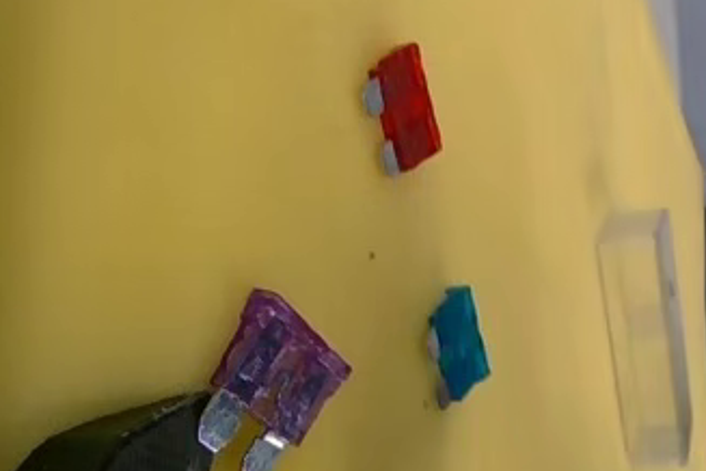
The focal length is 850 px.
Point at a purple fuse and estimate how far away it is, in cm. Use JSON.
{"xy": [277, 374], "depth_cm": 10.7}
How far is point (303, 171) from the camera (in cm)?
12.2
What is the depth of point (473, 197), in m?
0.19
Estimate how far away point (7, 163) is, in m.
0.08
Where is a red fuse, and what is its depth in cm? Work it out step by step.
Location: (396, 89)
Endpoints: (386, 54), (414, 167)
Span in pixels = sqrt((414 - 386)^2 + (167 - 54)^2) = 116 px
True span ≈ 2.0 cm
Depth = focal length * true span / span in pixels = 850 * 2.0 / 116 = 14.7 cm
